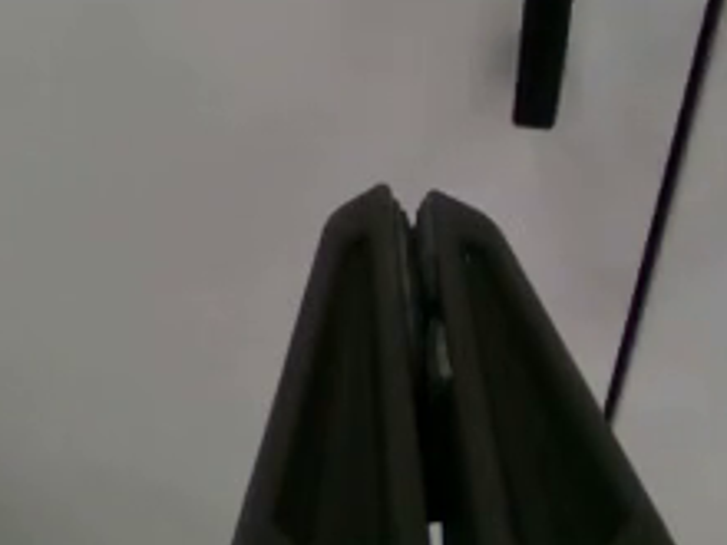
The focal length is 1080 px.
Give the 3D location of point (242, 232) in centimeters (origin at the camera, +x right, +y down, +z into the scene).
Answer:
(-4.0, -1.2, 34.6)

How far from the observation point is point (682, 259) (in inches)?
13.01

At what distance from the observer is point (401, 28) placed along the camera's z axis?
0.288 meters

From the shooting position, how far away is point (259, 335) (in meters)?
0.377

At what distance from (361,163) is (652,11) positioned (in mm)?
94

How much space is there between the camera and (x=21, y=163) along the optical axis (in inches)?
13.41

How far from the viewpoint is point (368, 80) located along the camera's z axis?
0.301 m

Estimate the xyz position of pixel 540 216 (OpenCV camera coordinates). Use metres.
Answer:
(0.052, -0.017, 0.325)

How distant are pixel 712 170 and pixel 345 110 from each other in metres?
0.106

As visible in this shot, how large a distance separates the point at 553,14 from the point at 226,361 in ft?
0.623

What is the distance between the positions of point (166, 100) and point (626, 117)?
0.433 ft

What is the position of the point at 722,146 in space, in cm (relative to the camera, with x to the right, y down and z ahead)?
(9.9, -3.5, 30.2)

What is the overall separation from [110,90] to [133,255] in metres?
0.067

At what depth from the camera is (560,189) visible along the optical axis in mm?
317

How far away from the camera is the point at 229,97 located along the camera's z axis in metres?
0.311

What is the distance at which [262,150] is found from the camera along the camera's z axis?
1.057 ft

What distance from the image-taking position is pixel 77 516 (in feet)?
1.568

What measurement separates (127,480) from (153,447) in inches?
1.13
